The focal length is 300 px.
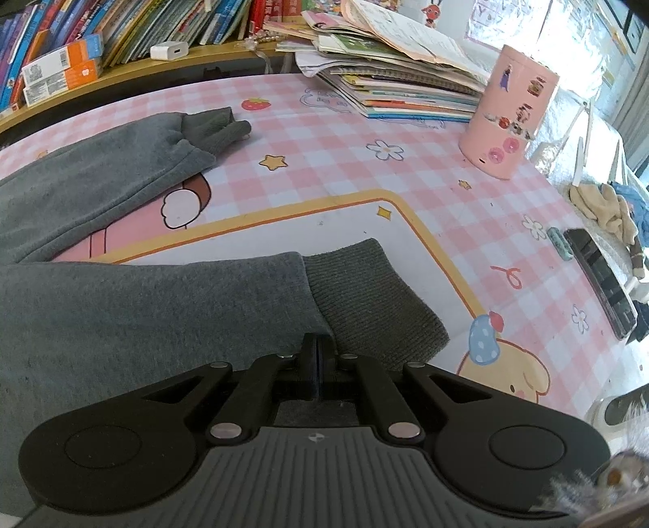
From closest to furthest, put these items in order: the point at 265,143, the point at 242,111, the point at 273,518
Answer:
the point at 273,518 < the point at 265,143 < the point at 242,111

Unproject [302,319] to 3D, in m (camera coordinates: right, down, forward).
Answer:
(-0.005, 0.024, 0.148)

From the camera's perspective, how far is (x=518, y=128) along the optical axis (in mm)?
260

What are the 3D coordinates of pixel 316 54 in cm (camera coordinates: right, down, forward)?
(0.4, -29.6, 34.0)

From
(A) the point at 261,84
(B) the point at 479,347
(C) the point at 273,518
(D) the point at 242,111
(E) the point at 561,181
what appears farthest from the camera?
(E) the point at 561,181

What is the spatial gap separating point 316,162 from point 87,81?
1.385 feet

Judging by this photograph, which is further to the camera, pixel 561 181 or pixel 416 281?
pixel 561 181

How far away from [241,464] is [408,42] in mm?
466

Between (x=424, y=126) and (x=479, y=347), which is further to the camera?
(x=424, y=126)

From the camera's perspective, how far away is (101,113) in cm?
32.1

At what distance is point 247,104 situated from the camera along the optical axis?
34.2 cm

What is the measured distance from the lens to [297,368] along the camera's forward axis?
9.7 centimetres

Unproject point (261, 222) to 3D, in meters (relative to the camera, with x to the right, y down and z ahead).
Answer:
(-0.039, -0.036, 0.225)

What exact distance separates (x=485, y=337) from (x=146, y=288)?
22.3cm

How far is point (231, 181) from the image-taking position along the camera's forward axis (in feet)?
0.816

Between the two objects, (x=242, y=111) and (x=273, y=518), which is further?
(x=242, y=111)

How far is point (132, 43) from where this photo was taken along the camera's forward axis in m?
0.336

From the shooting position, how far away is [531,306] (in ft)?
0.693

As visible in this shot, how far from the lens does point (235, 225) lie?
22.1cm

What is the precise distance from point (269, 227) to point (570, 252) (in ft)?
1.082

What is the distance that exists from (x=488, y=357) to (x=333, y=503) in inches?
7.39

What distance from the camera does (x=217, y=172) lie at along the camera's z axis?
25.5 centimetres

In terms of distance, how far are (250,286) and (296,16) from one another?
609mm
